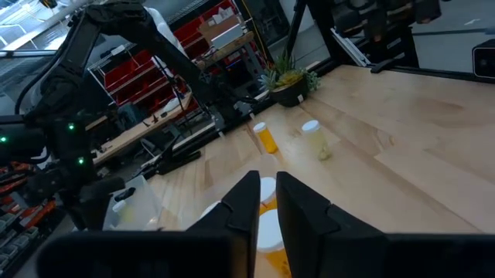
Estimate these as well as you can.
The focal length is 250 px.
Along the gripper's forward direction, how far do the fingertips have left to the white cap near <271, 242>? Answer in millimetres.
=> 77
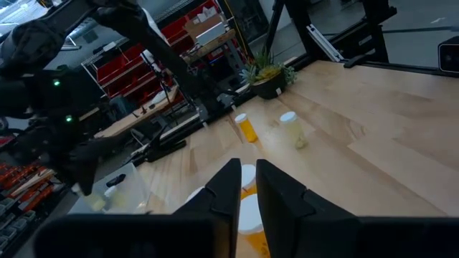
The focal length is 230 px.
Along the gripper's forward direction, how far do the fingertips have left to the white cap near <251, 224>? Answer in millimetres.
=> 77
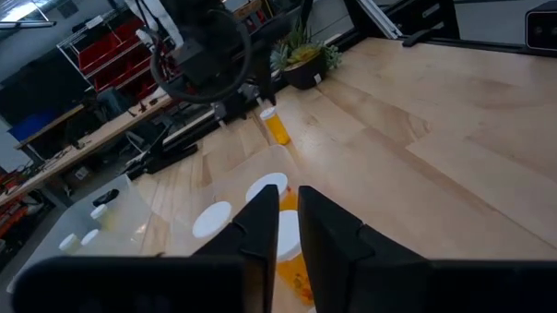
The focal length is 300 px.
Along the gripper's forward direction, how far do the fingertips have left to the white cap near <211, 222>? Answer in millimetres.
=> 150
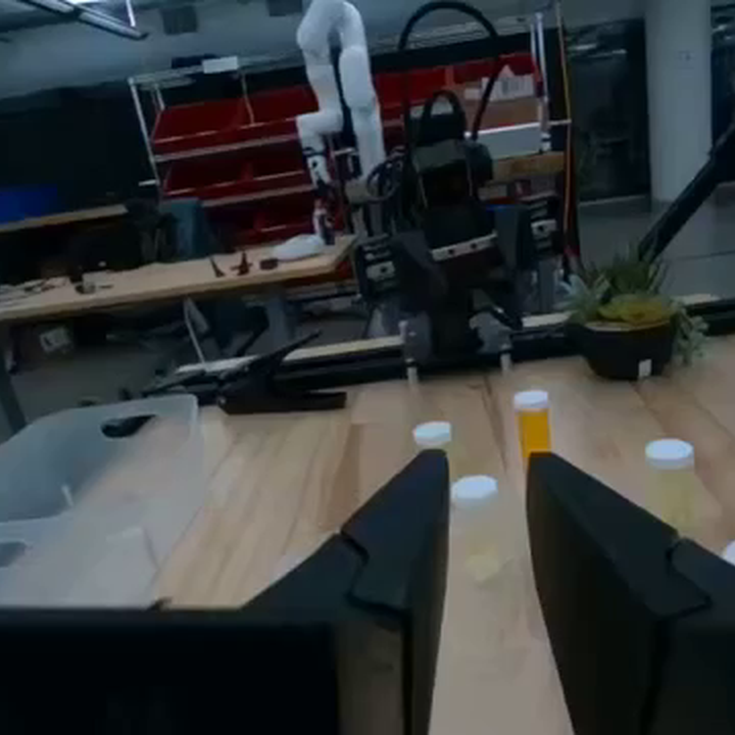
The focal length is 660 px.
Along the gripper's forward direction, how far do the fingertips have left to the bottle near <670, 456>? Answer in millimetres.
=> 253
